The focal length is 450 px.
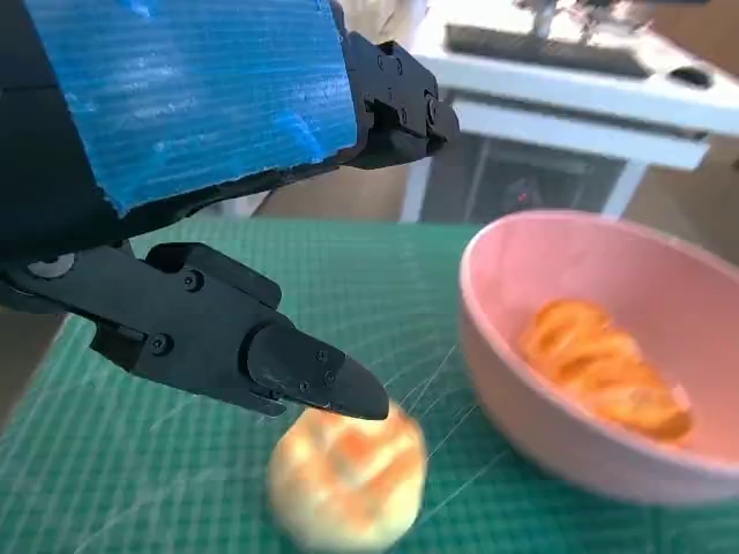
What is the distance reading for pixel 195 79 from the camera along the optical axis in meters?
0.056

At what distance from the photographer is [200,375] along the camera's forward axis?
84 millimetres

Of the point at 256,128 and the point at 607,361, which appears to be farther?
the point at 607,361

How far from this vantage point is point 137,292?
75 millimetres

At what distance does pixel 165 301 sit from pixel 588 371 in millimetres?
235

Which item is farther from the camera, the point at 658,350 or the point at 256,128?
the point at 658,350

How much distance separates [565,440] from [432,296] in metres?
0.195

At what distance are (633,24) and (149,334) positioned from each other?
4.272 ft

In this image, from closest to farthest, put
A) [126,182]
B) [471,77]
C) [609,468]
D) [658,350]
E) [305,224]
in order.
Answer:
1. [126,182]
2. [609,468]
3. [658,350]
4. [305,224]
5. [471,77]

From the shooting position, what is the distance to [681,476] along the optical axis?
0.592ft

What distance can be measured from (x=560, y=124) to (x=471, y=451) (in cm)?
76.4

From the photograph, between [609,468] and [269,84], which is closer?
[269,84]

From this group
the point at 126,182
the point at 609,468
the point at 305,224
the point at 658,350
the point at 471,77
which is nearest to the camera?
the point at 126,182

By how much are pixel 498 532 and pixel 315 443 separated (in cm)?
11.0

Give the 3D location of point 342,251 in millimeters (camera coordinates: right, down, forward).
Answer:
(-24, -27, 417)

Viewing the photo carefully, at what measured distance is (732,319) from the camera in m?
0.266

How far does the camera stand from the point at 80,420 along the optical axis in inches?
9.90

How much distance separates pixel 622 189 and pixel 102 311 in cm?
120.9

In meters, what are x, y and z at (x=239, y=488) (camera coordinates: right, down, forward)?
(-0.067, 0.109, 0.235)

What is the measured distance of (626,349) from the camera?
262mm

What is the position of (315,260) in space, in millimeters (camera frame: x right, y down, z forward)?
(-46, -17, 401)

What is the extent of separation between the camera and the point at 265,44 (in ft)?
0.203

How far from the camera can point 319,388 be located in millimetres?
103
